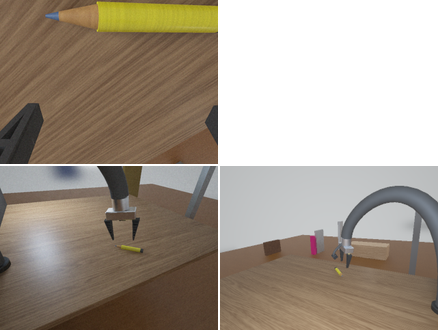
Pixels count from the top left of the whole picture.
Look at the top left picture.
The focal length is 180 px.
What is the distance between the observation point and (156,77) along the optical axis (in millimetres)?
164

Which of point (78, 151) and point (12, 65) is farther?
point (78, 151)

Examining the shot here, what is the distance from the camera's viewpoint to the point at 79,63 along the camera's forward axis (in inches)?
5.60

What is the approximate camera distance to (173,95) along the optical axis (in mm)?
182

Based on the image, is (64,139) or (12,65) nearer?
(12,65)

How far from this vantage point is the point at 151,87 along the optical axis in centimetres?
17.0

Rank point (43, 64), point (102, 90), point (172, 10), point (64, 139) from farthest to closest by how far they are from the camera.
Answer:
point (64, 139) > point (102, 90) > point (43, 64) > point (172, 10)

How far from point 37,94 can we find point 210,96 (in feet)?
0.59

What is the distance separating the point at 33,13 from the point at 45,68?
4.2cm

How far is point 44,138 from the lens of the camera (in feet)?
0.61

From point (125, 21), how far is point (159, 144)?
18.1 cm

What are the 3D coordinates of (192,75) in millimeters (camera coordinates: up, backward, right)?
(6, -171, 82)

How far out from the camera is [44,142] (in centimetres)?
19.1

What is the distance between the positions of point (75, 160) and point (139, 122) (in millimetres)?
97

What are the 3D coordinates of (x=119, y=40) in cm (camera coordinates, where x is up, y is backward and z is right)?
(3.2, -13.6, 0.8)

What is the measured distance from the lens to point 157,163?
156.0 centimetres

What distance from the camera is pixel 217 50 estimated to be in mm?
157
